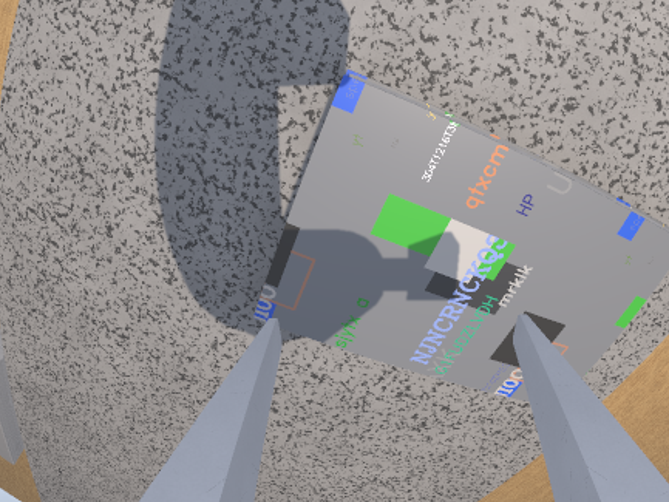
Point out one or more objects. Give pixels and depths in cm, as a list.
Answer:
- book (453,246): 23.2 cm

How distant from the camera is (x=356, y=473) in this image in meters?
0.39

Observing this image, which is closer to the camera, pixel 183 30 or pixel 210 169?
pixel 183 30

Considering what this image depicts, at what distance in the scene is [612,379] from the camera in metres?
0.30

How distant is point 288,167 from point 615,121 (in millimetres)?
187

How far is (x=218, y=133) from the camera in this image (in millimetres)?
236

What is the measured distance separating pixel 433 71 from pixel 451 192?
0.204ft

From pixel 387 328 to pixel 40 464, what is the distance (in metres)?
0.61

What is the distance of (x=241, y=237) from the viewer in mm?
268

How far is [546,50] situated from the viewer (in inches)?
7.51

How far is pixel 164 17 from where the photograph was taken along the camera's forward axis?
20.5cm

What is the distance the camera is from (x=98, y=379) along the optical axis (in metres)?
0.37

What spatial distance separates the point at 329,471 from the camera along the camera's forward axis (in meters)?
0.39

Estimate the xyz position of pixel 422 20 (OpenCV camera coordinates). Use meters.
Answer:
(0.042, -0.112, 0.193)

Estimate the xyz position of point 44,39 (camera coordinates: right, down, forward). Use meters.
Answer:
(-0.187, -0.125, 0.215)

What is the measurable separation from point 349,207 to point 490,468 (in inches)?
12.17
